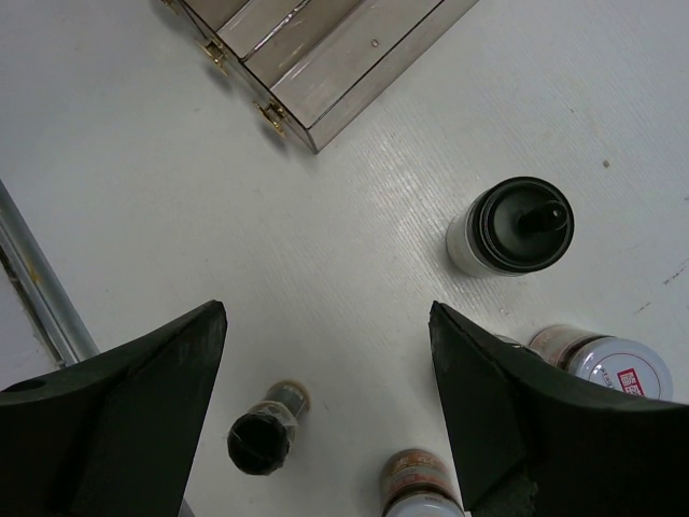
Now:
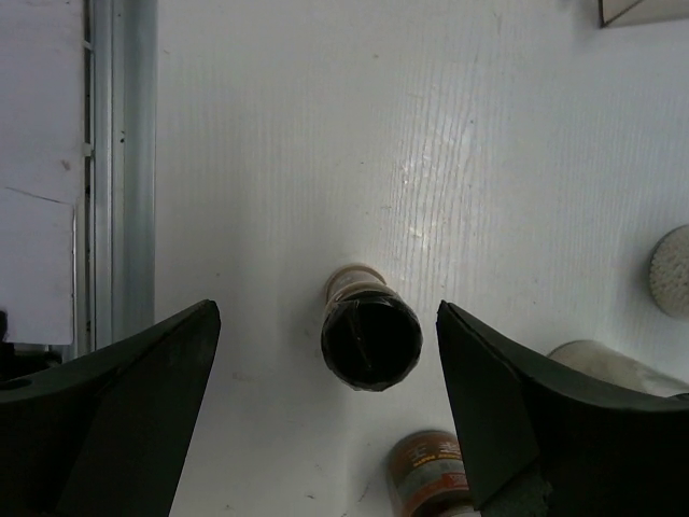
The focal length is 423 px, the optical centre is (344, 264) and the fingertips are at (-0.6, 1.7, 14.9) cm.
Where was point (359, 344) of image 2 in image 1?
[247, 448]
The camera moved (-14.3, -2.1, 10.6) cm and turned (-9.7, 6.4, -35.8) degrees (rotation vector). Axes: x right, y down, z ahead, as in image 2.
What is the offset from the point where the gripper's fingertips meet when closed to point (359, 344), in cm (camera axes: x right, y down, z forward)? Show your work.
Same point in image 1: (247, 448)
Lens distortion: small
Without the rotation = (247, 448) rotated by (9.7, -6.4, 35.8) degrees = (135, 275)
Shift in x = 135 - 359 = -224 px
Pixels from centre = 135 - 344 = -209 px
Depth = (focal length × move right - pixels from centre × move ahead) / shift = (423 × (-14.3) - (-209) × 10.6) / (-224) = (-6048.9 - (-2215.4)) / (-224) = -3833.5 / (-224) = 17.1 cm
Right of the camera = (x - centre x) × depth / focal length = (359 - 344) × 17.1 / 423 = 0.6 cm
Down from the camera = (y - centre y) × depth / focal length = (344 - 264) × 17.1 / 423 = 3.2 cm
Offset = (right, down, depth) - fingertips = (0.6, 3.2, 17.1) - (-0.6, 1.7, 14.9) = (1.2, 1.5, 2.2) cm
Between the fingers? no
